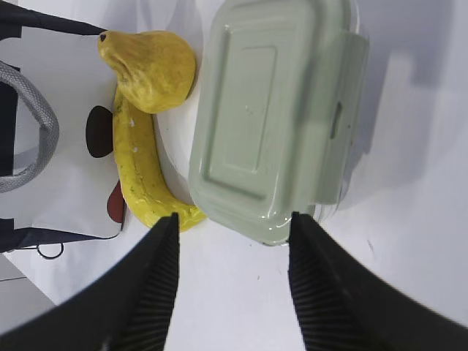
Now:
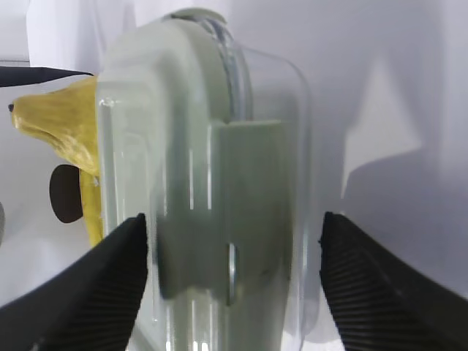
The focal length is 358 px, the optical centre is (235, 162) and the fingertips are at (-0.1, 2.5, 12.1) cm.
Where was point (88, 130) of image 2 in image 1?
[157, 69]
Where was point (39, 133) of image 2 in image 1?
[117, 64]
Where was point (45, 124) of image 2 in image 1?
[126, 57]
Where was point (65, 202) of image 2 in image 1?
[97, 140]
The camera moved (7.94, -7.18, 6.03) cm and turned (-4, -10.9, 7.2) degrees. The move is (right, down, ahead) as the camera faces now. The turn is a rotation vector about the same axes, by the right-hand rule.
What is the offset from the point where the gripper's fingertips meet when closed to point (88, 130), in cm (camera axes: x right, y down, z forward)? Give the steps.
In image 1: (157, 69)
Lens distortion: small
Without the rotation = (157, 69) rotated by (4, 10.9, -7.2) degrees = (213, 51)
Shift in x = 213 - 88 = 125 px
Pixels from centre = 213 - 235 = -22 px
Depth = (focal length * move right - pixels from centre * move ahead) / shift = (358 * 7.94 - (-22) * 6.03) / 125 = (2842.52 - (-132.66)) / 125 = 2975.18 / 125 = 23.8 cm
Right of the camera = (x - centre x) * depth / focal length = (88 - 235) * 23.8 / 358 = -9.8 cm
Down from the camera = (y - centre y) * depth / focal length = (130 - 162) * 23.8 / 358 = -2.1 cm
From the fingertips = (right, down, depth) - fingertips = (-9.8, -2.1, 23.8) - (-0.1, 2.5, 12.1) = (-9.7, -4.6, 11.7) cm
Would the fingertips close on that exact spot? no
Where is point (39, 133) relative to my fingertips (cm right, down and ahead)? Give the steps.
In image 1: (117, 64)
Lens distortion: small
Without the rotation = (117, 64) rotated by (4, 10.9, -7.2) degrees = (175, 53)
Shift in x = 175 - 39 = 136 px
Pixels from centre = 175 - 235 = -60 px
Depth = (focal length * move right - pixels from centre * move ahead) / shift = (358 * 7.94 - (-60) * 6.03) / 136 = (2842.52 - (-361.8)) / 136 = 3204.32 / 136 = 23.6 cm
Right of the camera ~ -12.8 cm
Down from the camera ~ -1.9 cm
From the fingertips = (right, down, depth) - fingertips = (-12.8, -1.9, 23.6) - (-0.1, 2.5, 12.1) = (-12.7, -4.4, 11.5) cm
Would the fingertips close on that exact spot? no
